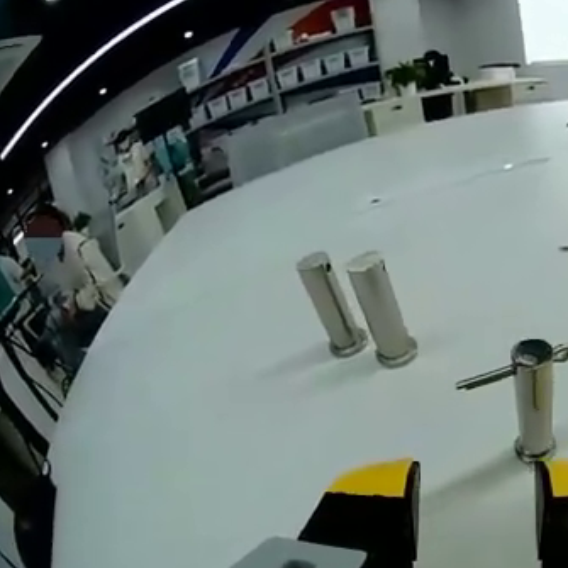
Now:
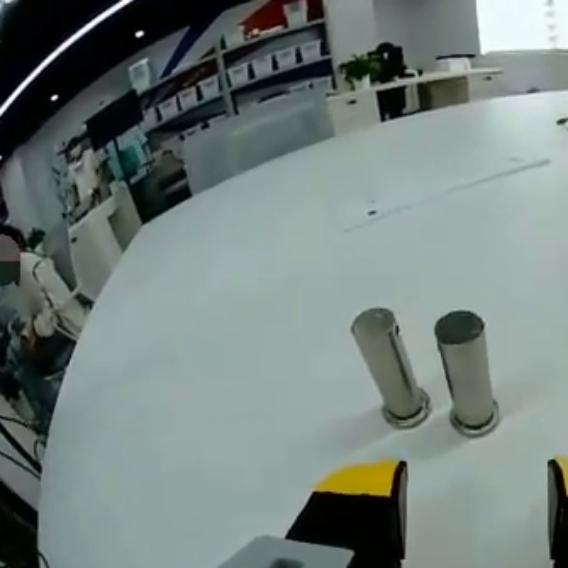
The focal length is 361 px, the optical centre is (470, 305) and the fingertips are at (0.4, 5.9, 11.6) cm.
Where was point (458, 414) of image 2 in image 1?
[380, 349]
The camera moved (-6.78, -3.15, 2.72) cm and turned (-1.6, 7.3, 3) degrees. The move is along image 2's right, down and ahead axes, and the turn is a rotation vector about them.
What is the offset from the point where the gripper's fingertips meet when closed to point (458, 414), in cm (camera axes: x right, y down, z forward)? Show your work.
In image 1: (380, 349)
Lens distortion: small
Without the rotation = (380, 349) rotated by (1.6, -7.3, -3) degrees = (332, 346)
Disparity in x = 332 − 458 = -126 px
Pixels from centre = 332 − 470 = -138 px
Depth = (focal length × move right − pixels from centre × move ahead) / disparity = (361 × (-6.78) − (-138) × 2.72) / (-126) = (-2447.58 − (-375.36)) / (-126) = -2072.22 / (-126) = 16.4 cm
Right of the camera ≈ -0.6 cm
Down from the camera ≈ 5.2 cm
From the fingertips = (right, down, depth) − fingertips = (-0.6, 5.2, 16.4) − (0.4, 5.9, 11.6) = (-1.0, -0.7, 4.8) cm
If I closed now, would that point be between the fingertips? no
